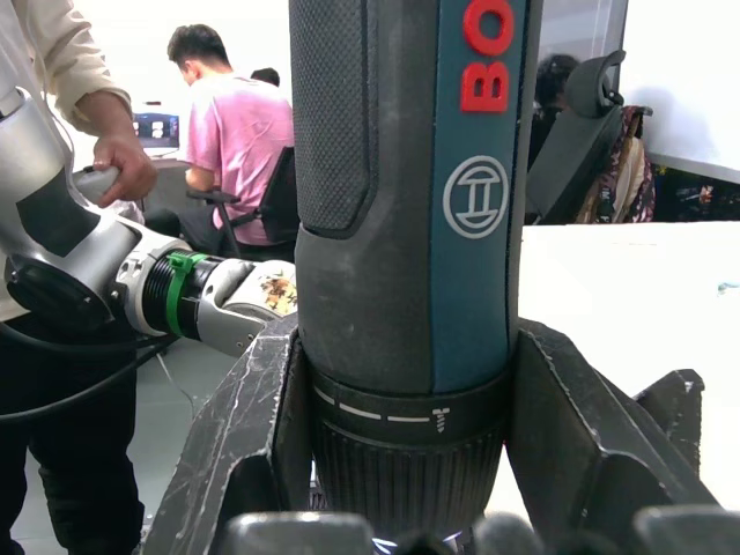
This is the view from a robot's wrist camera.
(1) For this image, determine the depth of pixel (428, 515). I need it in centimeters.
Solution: 8.0cm.
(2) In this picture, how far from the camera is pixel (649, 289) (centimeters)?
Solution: 47.1cm.
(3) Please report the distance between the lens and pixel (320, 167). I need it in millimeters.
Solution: 65mm.
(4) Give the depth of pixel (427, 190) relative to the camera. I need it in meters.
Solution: 0.061m.
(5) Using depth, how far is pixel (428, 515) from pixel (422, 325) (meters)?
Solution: 0.038m.
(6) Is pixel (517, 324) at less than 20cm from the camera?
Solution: Yes.
